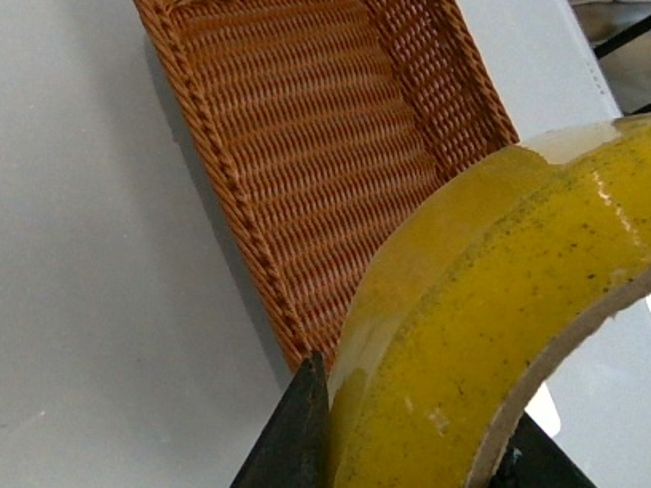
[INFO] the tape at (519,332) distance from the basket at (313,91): 40.7 centimetres
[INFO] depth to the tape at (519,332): 7.0 centimetres
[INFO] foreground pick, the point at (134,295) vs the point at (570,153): the point at (570,153)
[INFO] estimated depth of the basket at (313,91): 45.8 centimetres
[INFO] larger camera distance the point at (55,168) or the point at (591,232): the point at (55,168)
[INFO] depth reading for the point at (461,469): 7.2 centimetres
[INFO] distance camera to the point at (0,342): 32.4 centimetres
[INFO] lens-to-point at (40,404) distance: 32.4 centimetres
